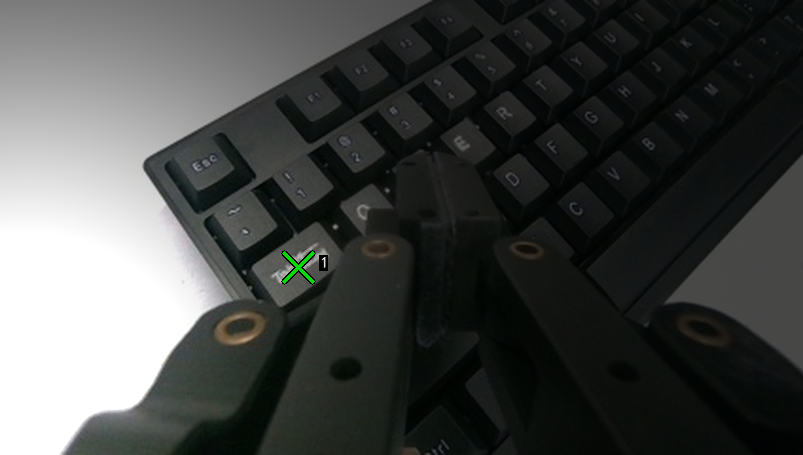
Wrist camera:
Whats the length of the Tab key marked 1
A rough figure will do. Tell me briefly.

I make the Tab key marked 1 about 2 centimeters.

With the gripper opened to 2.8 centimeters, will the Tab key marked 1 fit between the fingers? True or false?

True.

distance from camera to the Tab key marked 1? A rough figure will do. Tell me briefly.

It's 11 centimeters away.

